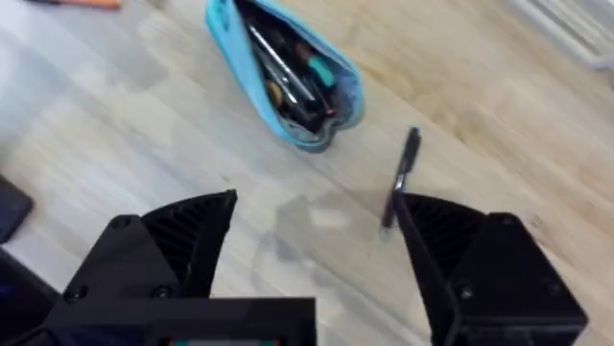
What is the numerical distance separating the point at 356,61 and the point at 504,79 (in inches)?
7.32

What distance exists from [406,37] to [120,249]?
416 mm

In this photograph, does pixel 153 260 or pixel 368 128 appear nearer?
pixel 153 260

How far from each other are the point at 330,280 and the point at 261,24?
319 mm

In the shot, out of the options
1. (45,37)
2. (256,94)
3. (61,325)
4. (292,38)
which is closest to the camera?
(61,325)

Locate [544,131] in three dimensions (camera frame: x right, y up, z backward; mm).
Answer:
(290, 45, -436)

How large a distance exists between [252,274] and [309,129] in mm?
194

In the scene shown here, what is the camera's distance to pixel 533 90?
438 millimetres

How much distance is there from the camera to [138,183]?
1.461 feet

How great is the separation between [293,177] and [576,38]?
38.5 centimetres

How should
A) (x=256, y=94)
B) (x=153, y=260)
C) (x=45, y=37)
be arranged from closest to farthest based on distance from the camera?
(x=153, y=260)
(x=256, y=94)
(x=45, y=37)

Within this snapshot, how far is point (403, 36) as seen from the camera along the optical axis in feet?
1.455

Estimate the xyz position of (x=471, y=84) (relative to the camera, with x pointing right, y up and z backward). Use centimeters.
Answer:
(20.1, 10.5, -44.0)

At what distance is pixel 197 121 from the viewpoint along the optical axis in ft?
1.463

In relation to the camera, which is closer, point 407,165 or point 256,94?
point 256,94

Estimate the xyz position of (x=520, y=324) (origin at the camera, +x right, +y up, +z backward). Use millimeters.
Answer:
(59, -44, -99)

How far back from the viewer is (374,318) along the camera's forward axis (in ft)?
1.423

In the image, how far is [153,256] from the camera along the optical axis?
126mm

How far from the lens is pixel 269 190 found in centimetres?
44.1

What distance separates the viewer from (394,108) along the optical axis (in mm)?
441

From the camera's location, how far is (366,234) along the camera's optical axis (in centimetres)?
43.7

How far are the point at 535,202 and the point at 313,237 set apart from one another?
27.9 centimetres
